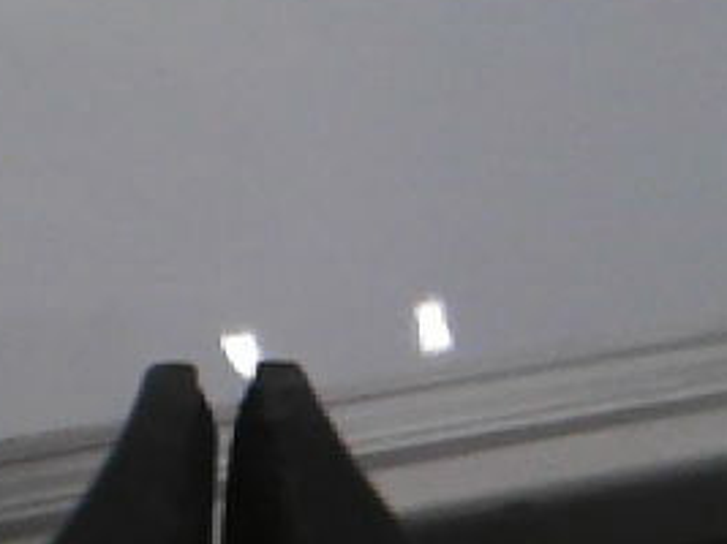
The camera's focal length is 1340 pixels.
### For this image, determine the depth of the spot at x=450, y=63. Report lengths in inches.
Looks like 7.2 in.

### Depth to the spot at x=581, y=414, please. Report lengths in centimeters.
Somewhere near 18.2 cm.

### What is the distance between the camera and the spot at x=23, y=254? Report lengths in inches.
The camera is 6.8 in from the spot at x=23, y=254.

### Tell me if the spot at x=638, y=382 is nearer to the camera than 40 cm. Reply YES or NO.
YES.

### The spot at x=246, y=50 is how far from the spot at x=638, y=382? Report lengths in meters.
The distance is about 0.067 m.

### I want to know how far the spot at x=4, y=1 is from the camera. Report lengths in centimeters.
Around 17.2 cm.

